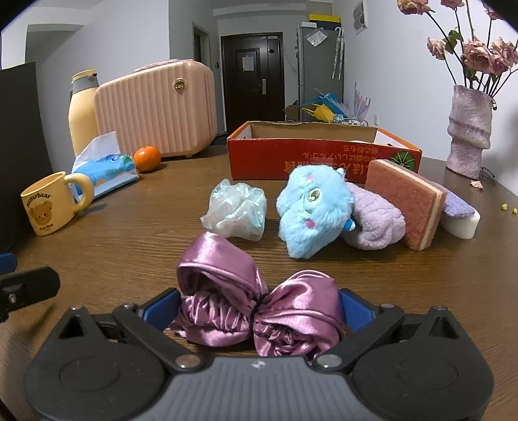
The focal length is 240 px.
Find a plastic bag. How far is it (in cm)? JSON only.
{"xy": [236, 210], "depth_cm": 22.1}
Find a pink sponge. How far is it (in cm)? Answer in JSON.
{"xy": [408, 204], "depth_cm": 21.5}
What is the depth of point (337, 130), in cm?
52.7
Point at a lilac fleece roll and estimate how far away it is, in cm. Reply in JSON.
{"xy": [379, 220], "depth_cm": 19.3}
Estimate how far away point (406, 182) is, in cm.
21.2
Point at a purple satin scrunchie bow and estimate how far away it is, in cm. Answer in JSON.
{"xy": [259, 304], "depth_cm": 12.3}
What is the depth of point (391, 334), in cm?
7.3
